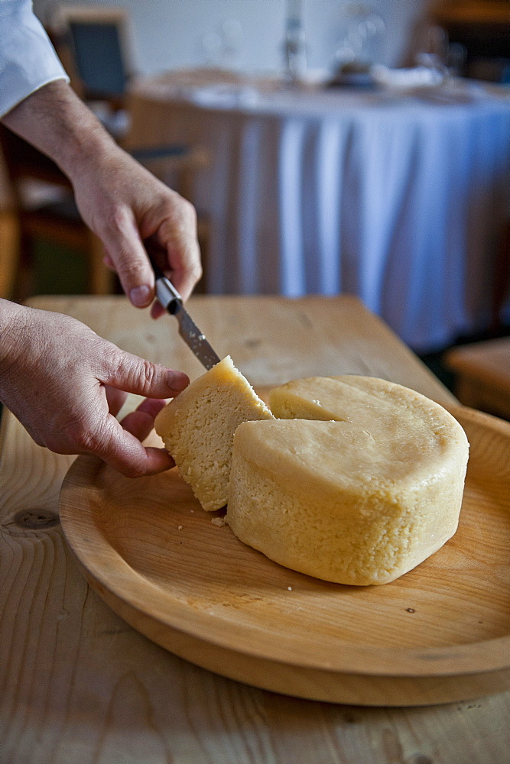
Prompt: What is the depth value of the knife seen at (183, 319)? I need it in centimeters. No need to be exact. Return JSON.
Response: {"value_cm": 79}

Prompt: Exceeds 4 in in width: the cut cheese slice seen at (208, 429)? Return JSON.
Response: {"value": false}

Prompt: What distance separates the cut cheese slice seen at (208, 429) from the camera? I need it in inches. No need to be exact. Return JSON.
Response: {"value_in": 28}

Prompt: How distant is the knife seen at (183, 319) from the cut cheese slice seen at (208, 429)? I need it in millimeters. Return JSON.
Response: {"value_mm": 118}

